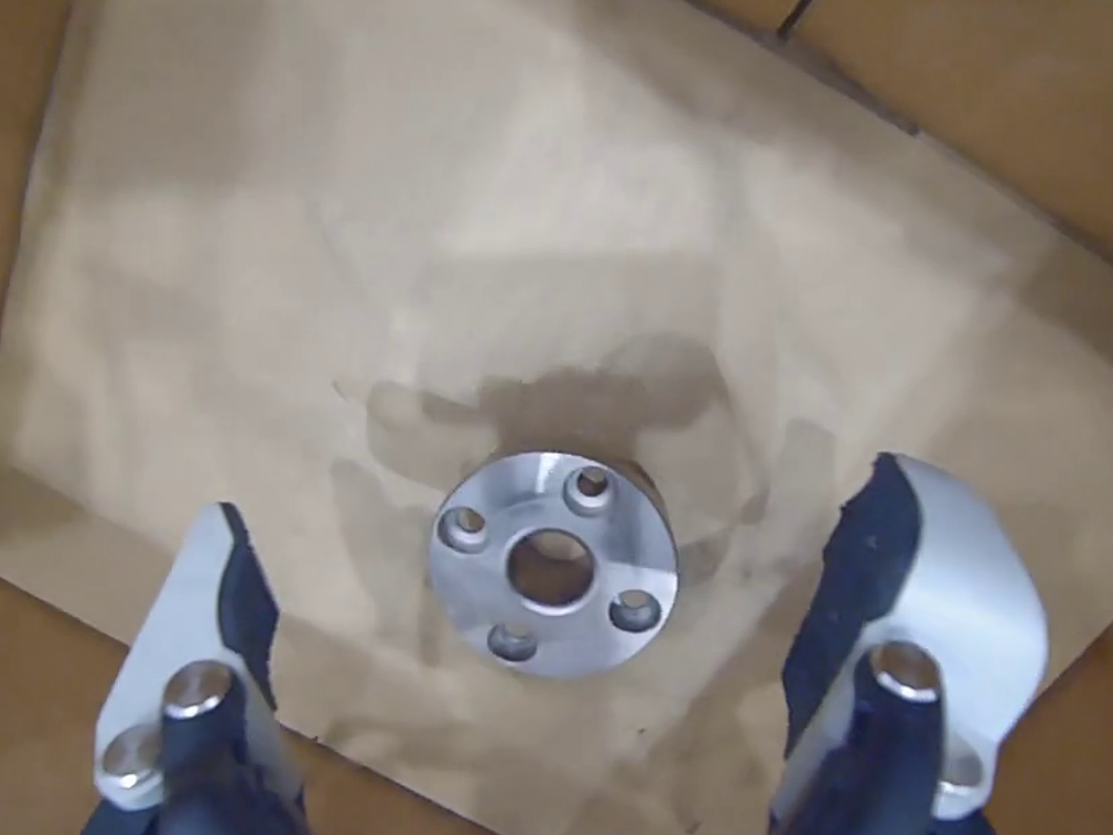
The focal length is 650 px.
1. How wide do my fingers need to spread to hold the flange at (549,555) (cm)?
Just about 5.4 centimetres.
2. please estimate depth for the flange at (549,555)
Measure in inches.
It's 5.8 inches away.
